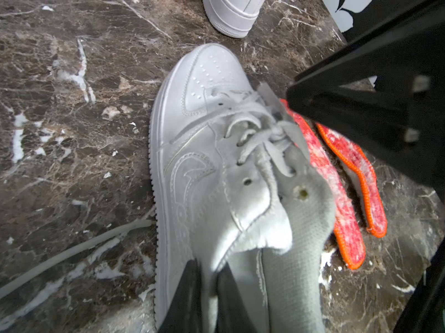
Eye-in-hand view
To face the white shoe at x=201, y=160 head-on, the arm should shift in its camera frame up.
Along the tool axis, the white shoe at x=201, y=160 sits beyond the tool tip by 4.3 cm.
